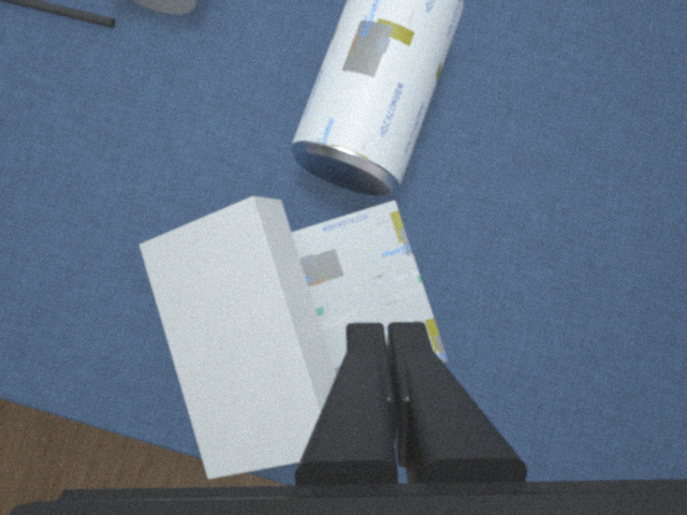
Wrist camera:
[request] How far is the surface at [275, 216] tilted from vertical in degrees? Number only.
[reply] 23
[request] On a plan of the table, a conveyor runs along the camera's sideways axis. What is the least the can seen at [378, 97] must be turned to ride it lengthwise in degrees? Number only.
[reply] 70
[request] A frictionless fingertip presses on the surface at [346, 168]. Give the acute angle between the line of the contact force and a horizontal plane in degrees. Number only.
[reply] 0
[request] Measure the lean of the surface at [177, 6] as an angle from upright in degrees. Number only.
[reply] 0
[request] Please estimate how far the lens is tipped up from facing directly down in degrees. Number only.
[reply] 5
